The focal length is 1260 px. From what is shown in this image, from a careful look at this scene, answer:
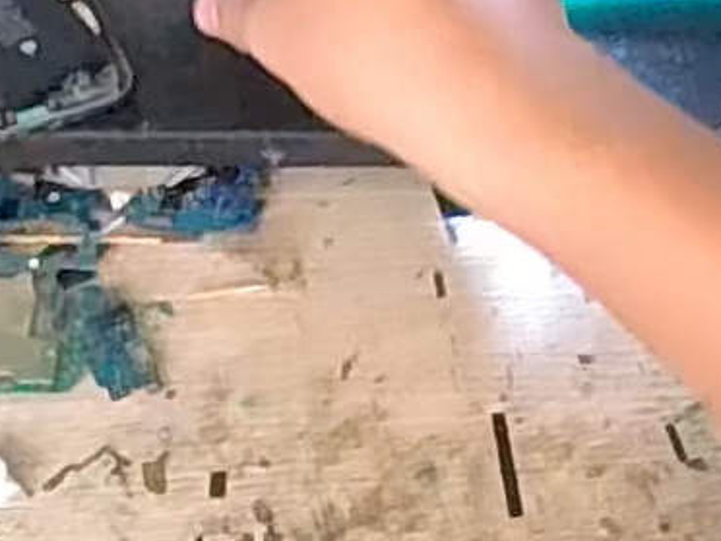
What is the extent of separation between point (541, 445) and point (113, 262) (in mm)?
155

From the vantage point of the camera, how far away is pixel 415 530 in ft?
1.22

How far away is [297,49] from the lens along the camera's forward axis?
372mm

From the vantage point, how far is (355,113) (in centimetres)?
35.6

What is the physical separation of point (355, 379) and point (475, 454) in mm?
46

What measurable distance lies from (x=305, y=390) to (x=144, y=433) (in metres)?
0.05

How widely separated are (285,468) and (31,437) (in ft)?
0.26

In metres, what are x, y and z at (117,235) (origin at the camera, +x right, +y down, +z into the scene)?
(-0.083, -0.012, 0.431)

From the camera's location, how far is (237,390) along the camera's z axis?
397 mm

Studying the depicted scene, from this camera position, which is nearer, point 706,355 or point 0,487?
point 706,355

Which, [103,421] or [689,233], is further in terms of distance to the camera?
[103,421]

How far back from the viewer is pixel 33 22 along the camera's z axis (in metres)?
0.44

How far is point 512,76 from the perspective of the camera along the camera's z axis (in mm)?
328

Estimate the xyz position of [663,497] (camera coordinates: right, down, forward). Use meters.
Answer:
(0.092, 0.069, 0.378)

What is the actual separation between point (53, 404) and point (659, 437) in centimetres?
19.0

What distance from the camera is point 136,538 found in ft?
1.20

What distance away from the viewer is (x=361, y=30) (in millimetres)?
352

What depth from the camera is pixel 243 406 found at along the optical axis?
15.51 inches

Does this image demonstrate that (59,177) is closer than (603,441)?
No

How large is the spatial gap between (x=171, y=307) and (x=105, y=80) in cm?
8.4

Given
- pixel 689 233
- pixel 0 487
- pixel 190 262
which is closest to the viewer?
pixel 689 233

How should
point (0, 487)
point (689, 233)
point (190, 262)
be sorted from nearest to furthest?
point (689, 233) < point (0, 487) < point (190, 262)

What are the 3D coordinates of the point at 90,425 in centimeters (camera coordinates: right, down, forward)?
(-8.4, 4.8, 38.8)
